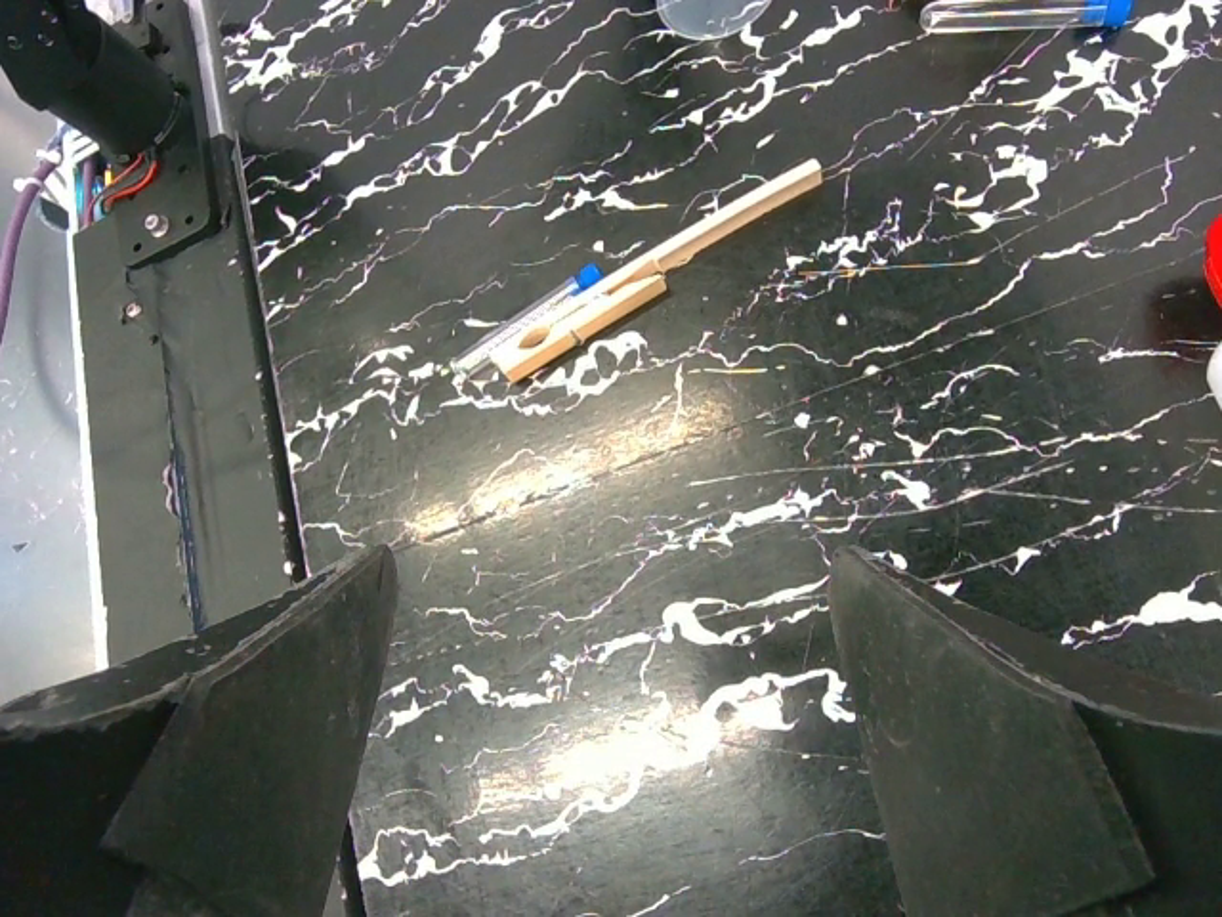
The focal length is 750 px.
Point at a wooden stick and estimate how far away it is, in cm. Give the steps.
Location: (638, 281)
Opposite edges: (501, 367), (819, 170)
Span in pixels = sqrt((819 - 501)^2 + (367 - 170)^2) = 374 px
True span ≈ 17.3 cm
Depth = focal length * true span / span in pixels = 750 * 17.3 / 374 = 34.7 cm
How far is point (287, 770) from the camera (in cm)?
10.0
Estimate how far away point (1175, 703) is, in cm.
7.2
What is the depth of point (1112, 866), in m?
0.065
